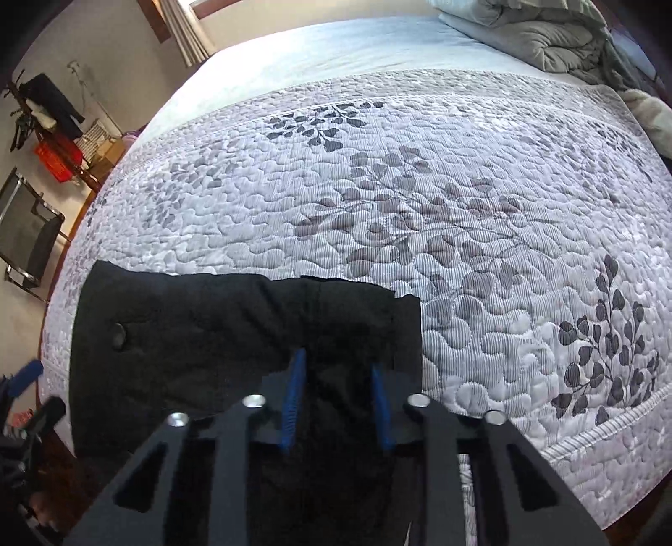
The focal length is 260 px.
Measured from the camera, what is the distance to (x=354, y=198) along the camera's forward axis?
23.3cm

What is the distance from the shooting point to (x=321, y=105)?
347 mm

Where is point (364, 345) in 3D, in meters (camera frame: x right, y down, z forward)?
(0.015, 0.030, 0.127)

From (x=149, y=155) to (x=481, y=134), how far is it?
66.5 cm

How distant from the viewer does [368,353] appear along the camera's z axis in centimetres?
12.7

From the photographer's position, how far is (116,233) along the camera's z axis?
12.61 inches

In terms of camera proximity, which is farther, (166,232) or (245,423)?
(166,232)

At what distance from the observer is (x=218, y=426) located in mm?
62

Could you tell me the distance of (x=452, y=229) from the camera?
0.200m

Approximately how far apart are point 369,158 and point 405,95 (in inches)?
7.51

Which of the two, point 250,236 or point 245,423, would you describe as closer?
point 245,423

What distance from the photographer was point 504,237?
0.185 metres

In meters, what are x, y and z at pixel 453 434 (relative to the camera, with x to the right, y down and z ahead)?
(0.033, 0.042, 0.059)

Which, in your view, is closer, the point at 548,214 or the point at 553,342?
the point at 553,342

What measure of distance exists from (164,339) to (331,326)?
0.100 meters

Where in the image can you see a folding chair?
(25, 231)

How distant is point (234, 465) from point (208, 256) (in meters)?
0.236

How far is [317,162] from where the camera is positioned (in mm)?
271
